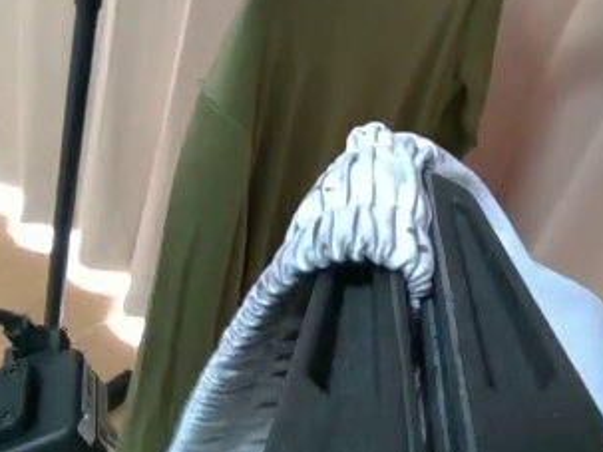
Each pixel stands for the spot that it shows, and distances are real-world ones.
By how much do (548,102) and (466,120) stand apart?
0.294 ft

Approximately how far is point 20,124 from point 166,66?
0.362 m

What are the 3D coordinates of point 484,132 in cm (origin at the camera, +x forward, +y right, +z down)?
(65.1, 19.2, -9.7)

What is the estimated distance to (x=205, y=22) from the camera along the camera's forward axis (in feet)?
2.565

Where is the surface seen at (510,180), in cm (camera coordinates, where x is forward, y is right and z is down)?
(65.3, 22.0, -4.8)

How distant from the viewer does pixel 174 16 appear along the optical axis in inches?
31.58

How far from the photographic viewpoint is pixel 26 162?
1130mm

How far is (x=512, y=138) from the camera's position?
2.085ft

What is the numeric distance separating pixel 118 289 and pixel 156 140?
34.1 cm

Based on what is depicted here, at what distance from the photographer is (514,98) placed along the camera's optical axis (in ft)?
2.028

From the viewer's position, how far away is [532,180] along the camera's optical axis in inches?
25.15

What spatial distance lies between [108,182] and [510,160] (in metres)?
0.632

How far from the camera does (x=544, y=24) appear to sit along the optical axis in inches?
22.51

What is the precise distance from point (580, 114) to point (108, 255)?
0.798 meters

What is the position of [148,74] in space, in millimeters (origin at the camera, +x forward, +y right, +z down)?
(872, -200, -201)

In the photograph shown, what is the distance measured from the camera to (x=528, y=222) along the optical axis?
659mm

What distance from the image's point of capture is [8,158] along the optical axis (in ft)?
3.763

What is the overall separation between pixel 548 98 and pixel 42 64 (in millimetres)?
727
